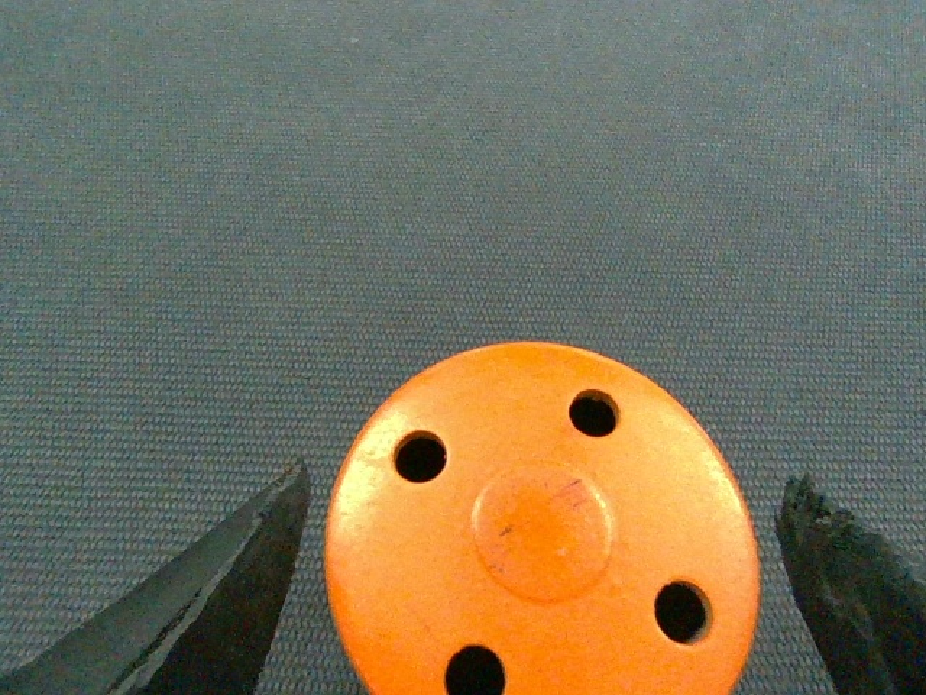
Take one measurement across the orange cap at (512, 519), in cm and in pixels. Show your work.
Physical size ≈ 5.6 cm
Endpoints: (329, 519), (750, 519)
Size in pixels = 750 − 329 = 421 px
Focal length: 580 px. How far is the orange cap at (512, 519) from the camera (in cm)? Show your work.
Depth = focal length × physical size ÷ size in pixels = 580 × 5.6 ÷ 421 = 7.7 cm
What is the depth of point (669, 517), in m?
0.074
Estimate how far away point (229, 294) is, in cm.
16.7
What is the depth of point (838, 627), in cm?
8.0
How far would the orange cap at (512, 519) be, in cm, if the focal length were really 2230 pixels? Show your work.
Depth = focal length × physical size ÷ size in pixels = 2230 × 5.6 ÷ 421 = 29.7 cm
